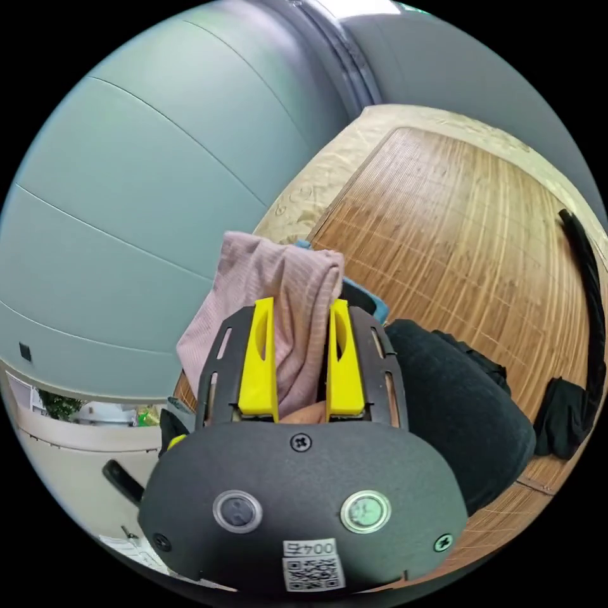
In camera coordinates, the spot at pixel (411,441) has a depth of 0.043 m.
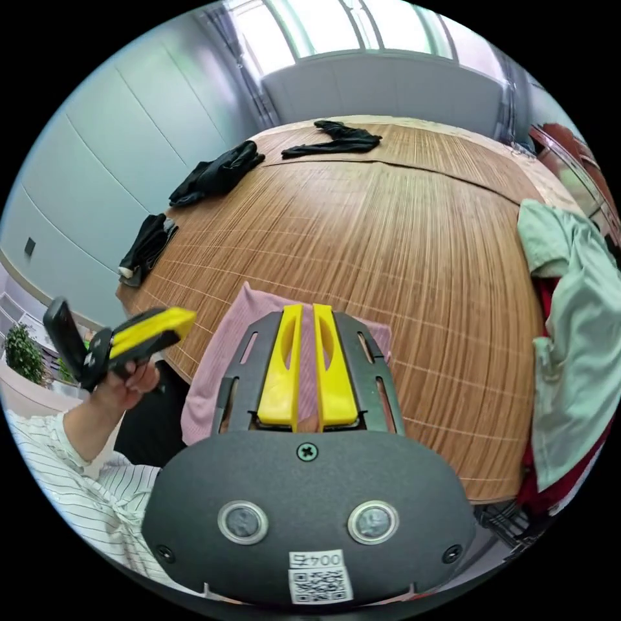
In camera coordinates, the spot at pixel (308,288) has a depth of 0.379 m.
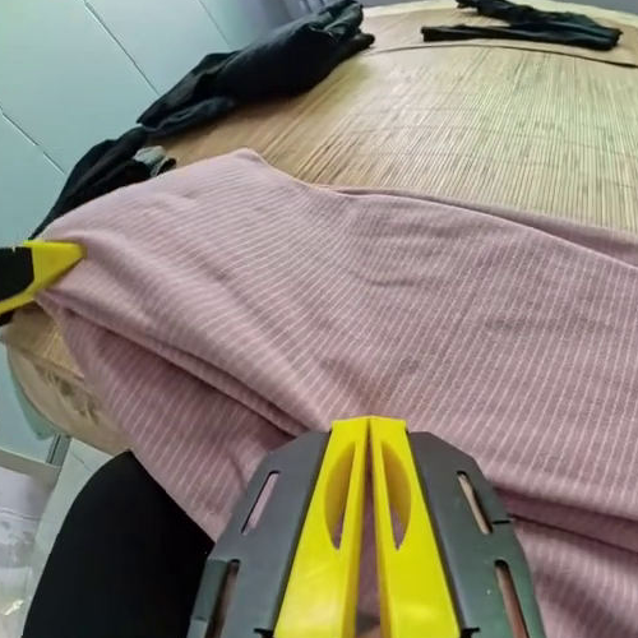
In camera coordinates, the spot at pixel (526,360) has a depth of 0.168 m.
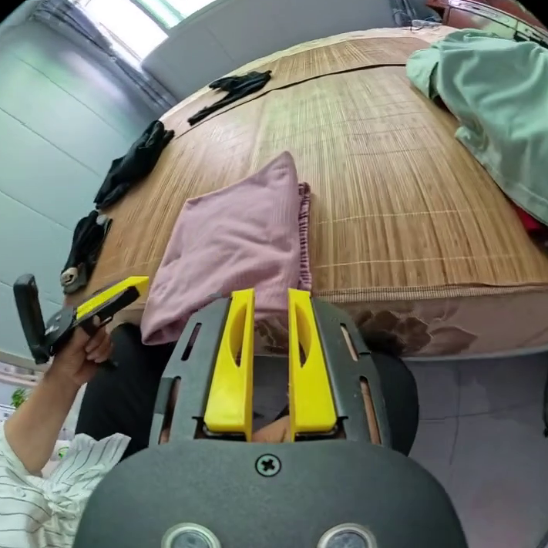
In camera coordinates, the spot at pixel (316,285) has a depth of 0.307 m.
